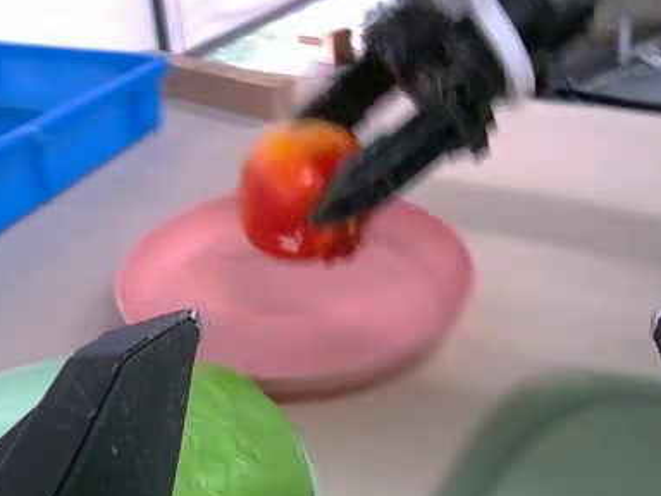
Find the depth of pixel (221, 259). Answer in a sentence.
Pixel (221, 259) appears at a camera distance of 0.421 m.

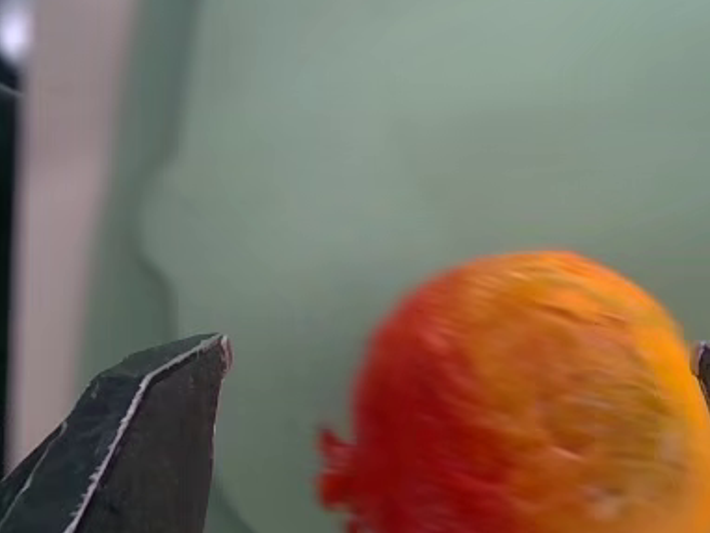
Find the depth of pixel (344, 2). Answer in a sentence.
Pixel (344, 2) appears at a camera distance of 0.207 m.

